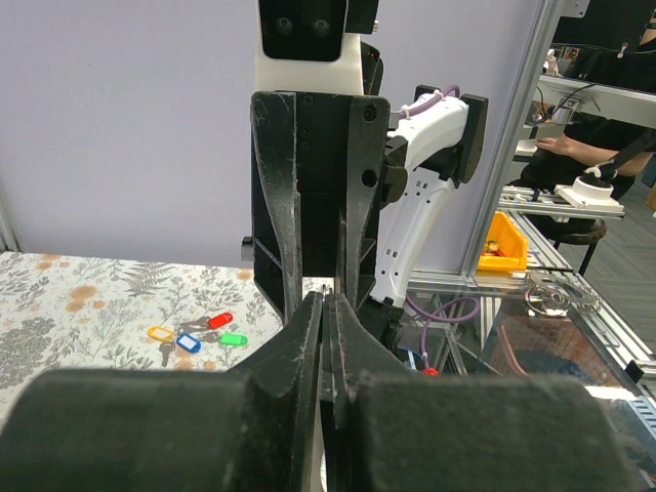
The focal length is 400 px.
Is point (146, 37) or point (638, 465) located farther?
point (146, 37)

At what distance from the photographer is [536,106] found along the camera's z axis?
0.931 m

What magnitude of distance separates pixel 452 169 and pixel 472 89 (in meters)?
0.276

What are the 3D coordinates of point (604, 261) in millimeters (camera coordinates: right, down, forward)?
(1965, 75, 2830)

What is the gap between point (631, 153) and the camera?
1157 mm

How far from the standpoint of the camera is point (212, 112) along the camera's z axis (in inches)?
29.48

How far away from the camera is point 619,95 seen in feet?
2.795

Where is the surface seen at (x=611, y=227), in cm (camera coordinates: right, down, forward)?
(240.8, -20.9, 337.8)

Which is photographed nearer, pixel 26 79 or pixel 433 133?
pixel 433 133

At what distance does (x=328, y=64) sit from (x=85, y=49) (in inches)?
27.62

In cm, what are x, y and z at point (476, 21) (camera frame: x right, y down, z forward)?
(24.6, -38.8, 66.5)

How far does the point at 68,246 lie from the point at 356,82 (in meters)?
0.918

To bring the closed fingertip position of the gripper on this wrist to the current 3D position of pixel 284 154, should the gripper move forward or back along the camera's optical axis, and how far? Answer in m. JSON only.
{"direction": "forward", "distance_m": 0.042}

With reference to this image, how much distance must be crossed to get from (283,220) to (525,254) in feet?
2.890

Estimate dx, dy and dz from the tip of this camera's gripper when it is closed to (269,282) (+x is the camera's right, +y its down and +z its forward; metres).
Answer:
(-0.028, -0.002, 0.060)

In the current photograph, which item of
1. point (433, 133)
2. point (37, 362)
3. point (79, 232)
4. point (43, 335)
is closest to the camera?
point (433, 133)

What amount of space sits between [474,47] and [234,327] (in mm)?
644

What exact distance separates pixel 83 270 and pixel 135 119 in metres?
0.325

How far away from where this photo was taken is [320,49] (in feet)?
0.655

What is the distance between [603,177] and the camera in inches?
51.42

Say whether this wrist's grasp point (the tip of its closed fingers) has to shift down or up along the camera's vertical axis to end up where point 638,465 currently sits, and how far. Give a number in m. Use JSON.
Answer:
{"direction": "down", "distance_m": 0.274}

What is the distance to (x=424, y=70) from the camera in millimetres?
705

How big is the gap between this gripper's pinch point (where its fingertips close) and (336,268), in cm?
7.6

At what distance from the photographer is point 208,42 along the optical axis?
689mm

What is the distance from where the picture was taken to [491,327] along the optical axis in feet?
2.538

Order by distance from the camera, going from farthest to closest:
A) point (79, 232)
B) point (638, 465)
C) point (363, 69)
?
1. point (79, 232)
2. point (638, 465)
3. point (363, 69)

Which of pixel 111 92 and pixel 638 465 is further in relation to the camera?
pixel 111 92
